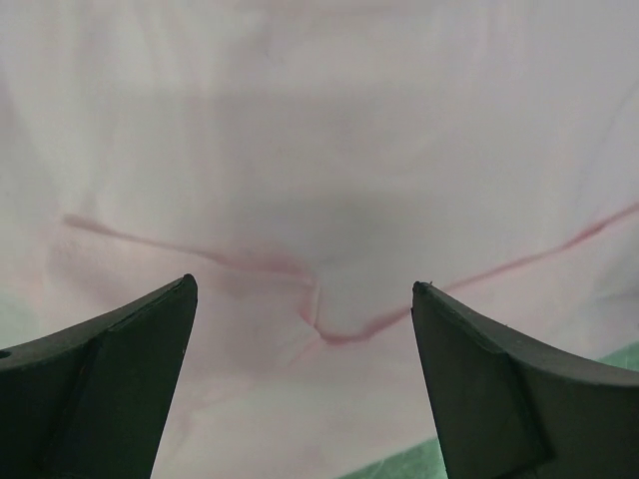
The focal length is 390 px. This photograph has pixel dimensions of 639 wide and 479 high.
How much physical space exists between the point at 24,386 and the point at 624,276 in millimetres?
427

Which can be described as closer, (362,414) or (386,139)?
(386,139)

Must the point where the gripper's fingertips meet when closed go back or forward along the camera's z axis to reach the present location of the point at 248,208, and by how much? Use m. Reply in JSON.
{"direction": "forward", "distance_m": 0.086}

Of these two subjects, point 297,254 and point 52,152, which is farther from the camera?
point 297,254

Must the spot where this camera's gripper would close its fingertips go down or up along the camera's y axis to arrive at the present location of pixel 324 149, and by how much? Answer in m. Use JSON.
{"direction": "up", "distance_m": 0.076}

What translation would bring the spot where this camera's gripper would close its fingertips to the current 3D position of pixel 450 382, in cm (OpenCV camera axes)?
(4.2, 2.0, -4.4)

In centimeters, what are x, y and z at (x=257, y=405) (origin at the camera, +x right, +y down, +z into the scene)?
(-4.0, 10.6, 25.3)

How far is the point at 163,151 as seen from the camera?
0.713ft

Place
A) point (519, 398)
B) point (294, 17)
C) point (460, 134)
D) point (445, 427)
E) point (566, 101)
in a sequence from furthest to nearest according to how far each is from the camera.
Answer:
point (566, 101) → point (460, 134) → point (294, 17) → point (445, 427) → point (519, 398)

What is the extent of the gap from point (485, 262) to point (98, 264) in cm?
26.1

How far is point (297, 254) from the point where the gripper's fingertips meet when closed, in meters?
0.100

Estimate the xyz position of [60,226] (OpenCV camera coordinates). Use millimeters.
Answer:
(-137, -9, 206)

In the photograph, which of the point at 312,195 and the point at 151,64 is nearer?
the point at 151,64

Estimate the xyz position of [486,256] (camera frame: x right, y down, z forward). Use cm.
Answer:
(12.8, 1.1, 29.5)

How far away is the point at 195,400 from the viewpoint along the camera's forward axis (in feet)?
0.788

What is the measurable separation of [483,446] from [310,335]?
17.9 cm

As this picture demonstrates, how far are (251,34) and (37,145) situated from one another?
12.9cm

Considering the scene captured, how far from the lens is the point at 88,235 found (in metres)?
0.211

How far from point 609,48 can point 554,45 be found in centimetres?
5.6

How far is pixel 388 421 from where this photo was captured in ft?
0.940

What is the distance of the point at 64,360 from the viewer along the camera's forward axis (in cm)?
7.5

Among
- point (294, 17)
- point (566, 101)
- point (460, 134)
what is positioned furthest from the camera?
point (566, 101)

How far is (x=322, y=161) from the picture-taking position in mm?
246

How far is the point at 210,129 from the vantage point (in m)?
0.224

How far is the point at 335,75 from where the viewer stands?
242 mm

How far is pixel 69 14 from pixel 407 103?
198mm

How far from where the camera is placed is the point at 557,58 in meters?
0.292
